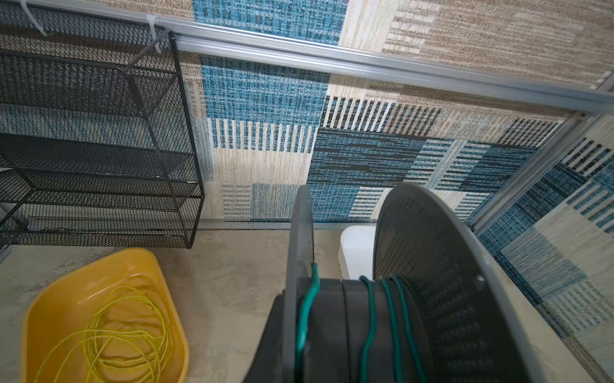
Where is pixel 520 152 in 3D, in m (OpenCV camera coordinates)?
(0.525, -0.090, 0.568)

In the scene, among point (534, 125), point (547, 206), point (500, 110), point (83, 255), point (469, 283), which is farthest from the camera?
point (547, 206)

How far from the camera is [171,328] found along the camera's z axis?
0.348 meters

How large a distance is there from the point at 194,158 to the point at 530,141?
758mm

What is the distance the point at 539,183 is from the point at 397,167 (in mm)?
373

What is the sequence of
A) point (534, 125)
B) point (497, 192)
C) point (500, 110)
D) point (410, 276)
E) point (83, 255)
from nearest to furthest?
point (410, 276) < point (83, 255) < point (500, 110) < point (534, 125) < point (497, 192)

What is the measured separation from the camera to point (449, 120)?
0.476 meters

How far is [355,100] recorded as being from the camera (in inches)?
16.20

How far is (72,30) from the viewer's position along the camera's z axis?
0.239 m

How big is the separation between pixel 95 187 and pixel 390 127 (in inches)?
24.19

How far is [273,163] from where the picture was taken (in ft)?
1.560

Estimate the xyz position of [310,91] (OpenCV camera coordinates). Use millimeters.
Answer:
(4, -169, 386)

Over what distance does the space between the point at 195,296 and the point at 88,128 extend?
1.124ft

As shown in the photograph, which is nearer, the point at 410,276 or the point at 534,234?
the point at 410,276

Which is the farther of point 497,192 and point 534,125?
point 497,192

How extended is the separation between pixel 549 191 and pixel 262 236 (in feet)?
2.321

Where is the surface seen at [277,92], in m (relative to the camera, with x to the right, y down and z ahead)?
(-0.054, -0.165, 0.379)

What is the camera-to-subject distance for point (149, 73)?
274 mm

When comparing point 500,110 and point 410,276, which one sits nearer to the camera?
point 410,276

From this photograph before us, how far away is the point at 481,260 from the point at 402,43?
1.271 ft

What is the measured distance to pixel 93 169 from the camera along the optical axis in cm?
39.8

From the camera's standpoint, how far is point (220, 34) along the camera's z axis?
0.267 meters

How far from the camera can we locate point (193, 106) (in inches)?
14.53
